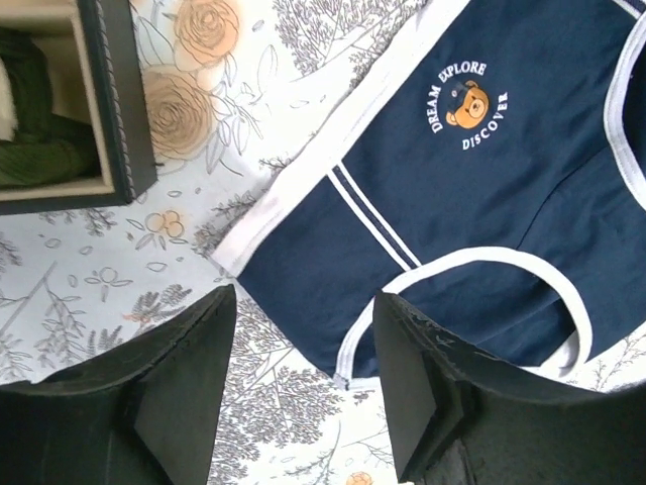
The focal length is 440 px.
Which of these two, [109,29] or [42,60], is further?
[42,60]

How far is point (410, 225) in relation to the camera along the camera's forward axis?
0.735ft

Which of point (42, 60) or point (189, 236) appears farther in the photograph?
point (189, 236)

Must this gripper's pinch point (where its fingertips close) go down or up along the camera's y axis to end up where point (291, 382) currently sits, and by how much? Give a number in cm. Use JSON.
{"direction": "down", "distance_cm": 6.0}

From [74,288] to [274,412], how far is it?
0.129m

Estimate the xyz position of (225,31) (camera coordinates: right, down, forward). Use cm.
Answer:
(-4.3, -9.1, 18.7)

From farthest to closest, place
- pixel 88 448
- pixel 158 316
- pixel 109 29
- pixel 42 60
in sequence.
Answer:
pixel 158 316
pixel 42 60
pixel 109 29
pixel 88 448

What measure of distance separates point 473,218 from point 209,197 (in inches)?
5.29

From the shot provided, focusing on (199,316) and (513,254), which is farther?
(513,254)

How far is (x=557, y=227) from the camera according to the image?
0.234 metres

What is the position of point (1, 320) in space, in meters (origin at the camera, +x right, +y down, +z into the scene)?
(-0.162, 0.039, 0.211)

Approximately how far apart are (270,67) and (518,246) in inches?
6.19

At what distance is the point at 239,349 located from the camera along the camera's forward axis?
0.773 ft

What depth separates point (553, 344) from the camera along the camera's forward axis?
10.26 inches

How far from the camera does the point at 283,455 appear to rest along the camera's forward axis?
0.263 m

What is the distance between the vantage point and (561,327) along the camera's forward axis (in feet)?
0.845

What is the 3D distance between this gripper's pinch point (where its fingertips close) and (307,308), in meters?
0.085

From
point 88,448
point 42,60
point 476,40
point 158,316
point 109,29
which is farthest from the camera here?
point 158,316

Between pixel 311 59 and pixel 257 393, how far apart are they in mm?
179

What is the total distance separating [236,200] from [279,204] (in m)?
0.021

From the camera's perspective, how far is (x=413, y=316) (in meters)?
0.115

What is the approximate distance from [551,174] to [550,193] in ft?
0.033

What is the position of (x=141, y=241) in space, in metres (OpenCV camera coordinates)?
(-0.089, 0.000, 0.210)

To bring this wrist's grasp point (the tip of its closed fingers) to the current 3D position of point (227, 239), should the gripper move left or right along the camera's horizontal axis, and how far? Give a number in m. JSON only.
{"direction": "left", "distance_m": 0.041}

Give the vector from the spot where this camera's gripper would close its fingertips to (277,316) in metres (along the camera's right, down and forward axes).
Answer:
(-0.018, 0.019, 0.082)

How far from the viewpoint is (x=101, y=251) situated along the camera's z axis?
0.683 feet

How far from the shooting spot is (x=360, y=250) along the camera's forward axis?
0.226m
